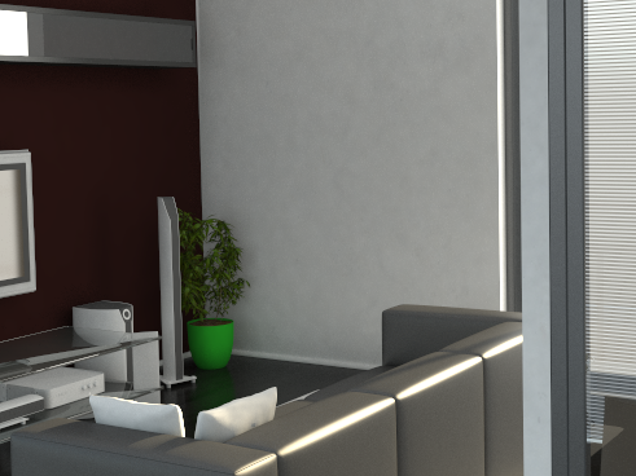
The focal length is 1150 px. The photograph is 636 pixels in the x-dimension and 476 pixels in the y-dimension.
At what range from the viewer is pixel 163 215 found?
7.08 metres

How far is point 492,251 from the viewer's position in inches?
273

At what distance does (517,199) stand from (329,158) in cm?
129

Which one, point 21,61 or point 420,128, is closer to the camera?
point 21,61

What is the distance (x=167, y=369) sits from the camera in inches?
283

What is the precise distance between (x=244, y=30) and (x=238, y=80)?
343mm

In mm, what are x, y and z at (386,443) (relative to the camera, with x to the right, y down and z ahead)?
(241, 717, 4047)

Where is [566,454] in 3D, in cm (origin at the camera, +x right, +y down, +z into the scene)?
(42, 37, 195)

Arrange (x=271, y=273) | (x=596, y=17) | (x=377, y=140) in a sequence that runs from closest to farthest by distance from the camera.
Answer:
(x=596, y=17)
(x=377, y=140)
(x=271, y=273)

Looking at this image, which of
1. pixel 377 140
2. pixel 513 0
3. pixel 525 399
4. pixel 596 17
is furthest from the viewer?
pixel 377 140

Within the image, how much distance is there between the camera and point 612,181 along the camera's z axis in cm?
187

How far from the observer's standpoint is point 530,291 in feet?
6.42

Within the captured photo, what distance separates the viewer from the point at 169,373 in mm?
7193

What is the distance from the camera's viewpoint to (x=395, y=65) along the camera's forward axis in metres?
7.15

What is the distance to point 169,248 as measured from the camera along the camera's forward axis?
7.09 meters

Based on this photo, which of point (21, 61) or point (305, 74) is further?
point (305, 74)

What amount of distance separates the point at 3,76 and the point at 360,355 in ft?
9.33

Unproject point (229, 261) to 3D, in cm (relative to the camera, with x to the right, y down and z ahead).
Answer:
(-58, 16, 761)

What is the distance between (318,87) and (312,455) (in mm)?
4183

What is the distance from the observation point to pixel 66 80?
22.7ft

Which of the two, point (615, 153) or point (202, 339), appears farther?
point (202, 339)

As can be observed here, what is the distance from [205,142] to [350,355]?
1.80 metres

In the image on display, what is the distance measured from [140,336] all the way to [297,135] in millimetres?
1878
